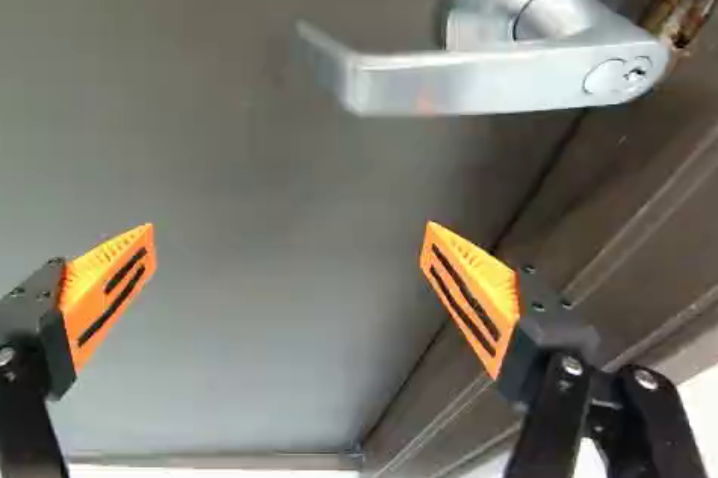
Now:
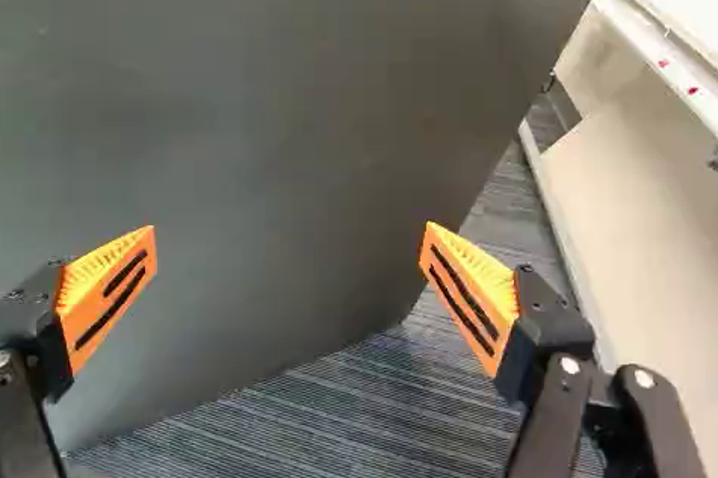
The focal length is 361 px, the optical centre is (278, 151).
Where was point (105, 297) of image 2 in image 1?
on the gripper
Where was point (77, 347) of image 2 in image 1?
on the gripper
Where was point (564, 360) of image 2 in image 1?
on the gripper
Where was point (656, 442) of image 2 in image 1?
on the gripper
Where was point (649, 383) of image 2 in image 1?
on the gripper
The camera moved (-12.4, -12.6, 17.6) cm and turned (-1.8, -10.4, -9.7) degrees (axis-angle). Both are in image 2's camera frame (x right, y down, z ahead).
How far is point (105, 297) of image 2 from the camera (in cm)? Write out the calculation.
Match in image 1: it moves with the camera, so can't triangulate
Depth by eye ≈ 14.5 cm
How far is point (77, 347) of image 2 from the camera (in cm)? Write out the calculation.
Match in image 1: it moves with the camera, so can't triangulate
Depth by eye ≈ 12.7 cm
